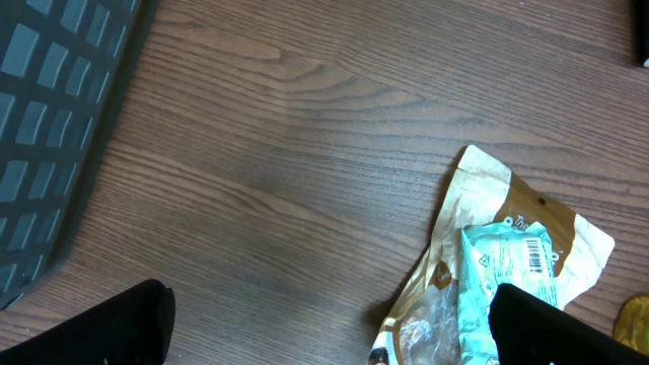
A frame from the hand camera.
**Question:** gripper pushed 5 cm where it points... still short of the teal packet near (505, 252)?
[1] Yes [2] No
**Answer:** 1

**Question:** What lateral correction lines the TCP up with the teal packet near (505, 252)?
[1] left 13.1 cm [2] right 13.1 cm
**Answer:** 2

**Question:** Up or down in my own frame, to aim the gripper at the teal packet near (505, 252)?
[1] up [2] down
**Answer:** 2

